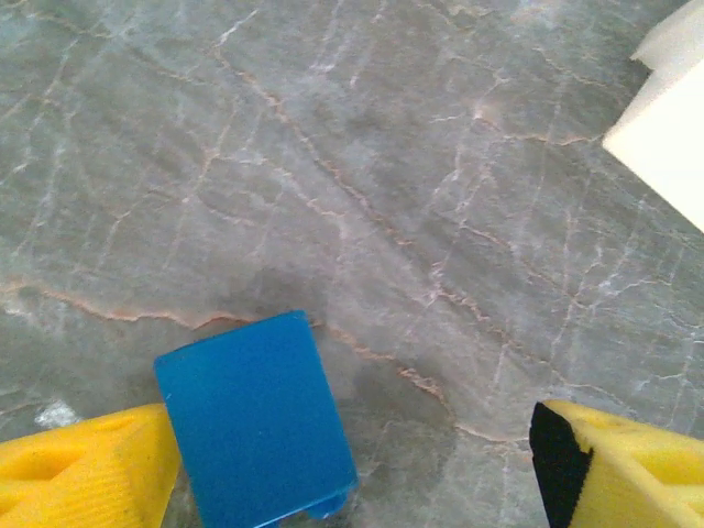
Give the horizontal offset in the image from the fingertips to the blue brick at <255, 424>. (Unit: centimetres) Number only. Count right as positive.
-2.0
